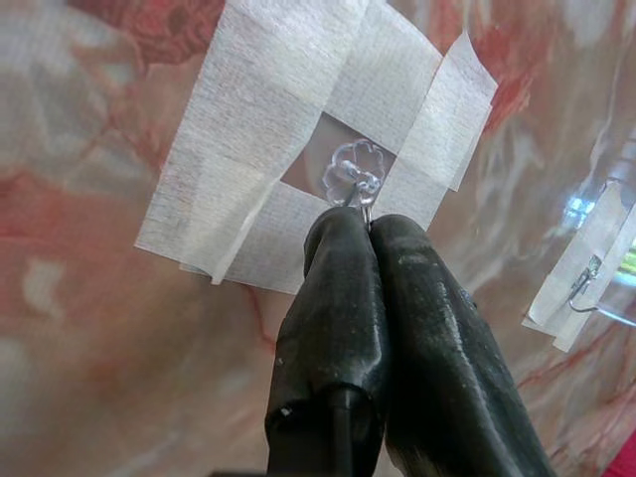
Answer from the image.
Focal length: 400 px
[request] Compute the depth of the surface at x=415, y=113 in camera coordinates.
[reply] Roughly 13.1cm
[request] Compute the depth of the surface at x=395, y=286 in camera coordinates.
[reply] Roughly 6.5cm
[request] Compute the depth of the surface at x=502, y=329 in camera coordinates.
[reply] Roughly 22.4cm
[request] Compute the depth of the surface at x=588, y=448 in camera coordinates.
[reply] Roughly 48.2cm
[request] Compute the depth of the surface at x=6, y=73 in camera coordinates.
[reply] Roughly 7.7cm
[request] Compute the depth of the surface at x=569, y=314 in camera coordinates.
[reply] Roughly 26.4cm
